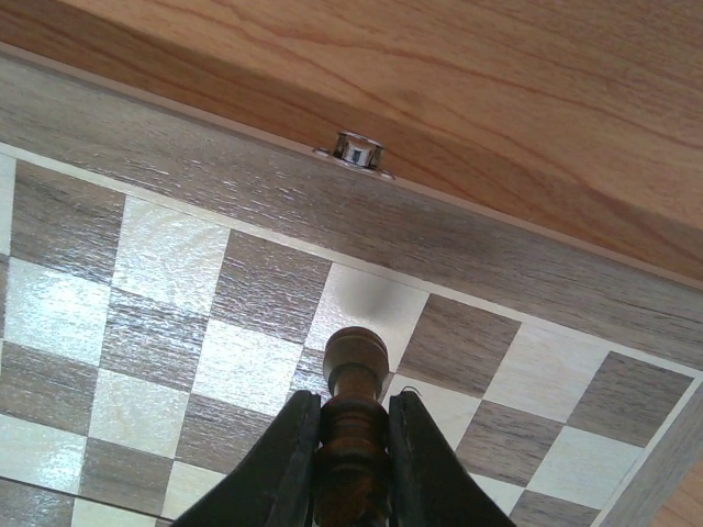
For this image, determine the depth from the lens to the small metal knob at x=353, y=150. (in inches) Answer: 5.0 inches.
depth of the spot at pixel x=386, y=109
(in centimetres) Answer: 13.5 centimetres.
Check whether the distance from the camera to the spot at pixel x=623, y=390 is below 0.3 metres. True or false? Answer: True.
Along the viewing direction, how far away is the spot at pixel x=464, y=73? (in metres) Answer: 0.132 metres.
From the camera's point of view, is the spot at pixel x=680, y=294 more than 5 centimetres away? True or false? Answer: True.
